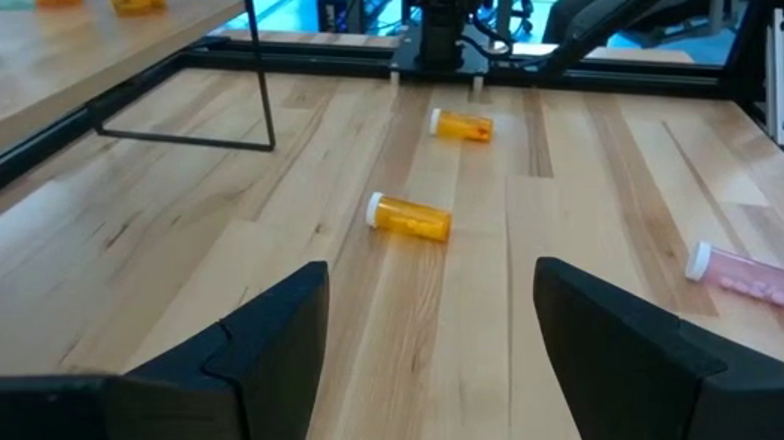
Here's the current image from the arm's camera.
Q: After a 10 centimeters push forward along its pointing axis, is the end effector still shy of the pink bottle at (x=717, y=268)?
A: Yep.
Q: sideways move needed to align with the pink bottle at (x=717, y=268), in centimeters?
A: Right: 21.1 centimeters.
